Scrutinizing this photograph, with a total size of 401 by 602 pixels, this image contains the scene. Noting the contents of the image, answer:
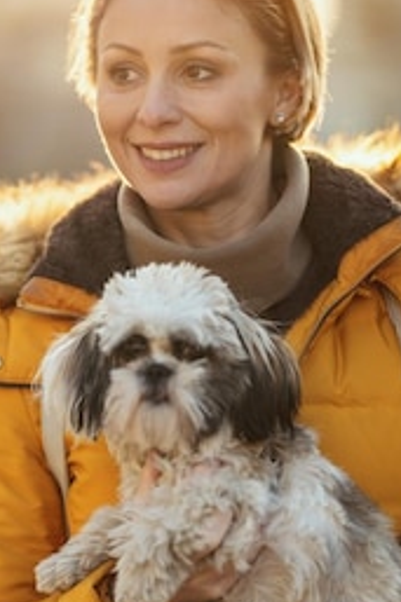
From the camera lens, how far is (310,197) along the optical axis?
2.40m

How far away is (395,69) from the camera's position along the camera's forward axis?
1163 centimetres

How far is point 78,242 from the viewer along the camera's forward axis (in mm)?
2415

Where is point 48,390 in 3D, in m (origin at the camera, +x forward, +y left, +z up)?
(2.31, 0.17, -0.10)

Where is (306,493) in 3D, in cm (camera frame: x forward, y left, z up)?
(228, -12, -22)

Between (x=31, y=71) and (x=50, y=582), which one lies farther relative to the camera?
(x=31, y=71)

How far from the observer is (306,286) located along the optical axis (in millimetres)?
2406

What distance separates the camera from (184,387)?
90.8 inches

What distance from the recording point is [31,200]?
2.57 metres

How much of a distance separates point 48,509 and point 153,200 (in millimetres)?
396

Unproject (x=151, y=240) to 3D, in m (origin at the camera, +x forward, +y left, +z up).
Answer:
(2.37, 0.06, 0.07)

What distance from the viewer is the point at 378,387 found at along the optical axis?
2305 millimetres

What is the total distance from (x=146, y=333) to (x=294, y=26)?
40 centimetres

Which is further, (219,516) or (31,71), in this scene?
(31,71)

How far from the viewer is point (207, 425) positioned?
2.33m

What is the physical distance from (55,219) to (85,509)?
0.37 metres

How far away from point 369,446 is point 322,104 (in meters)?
0.43

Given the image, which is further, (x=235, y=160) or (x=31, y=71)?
(x=31, y=71)

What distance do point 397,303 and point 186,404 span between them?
265 mm

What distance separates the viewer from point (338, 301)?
7.59 feet

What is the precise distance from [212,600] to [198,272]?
0.38 m
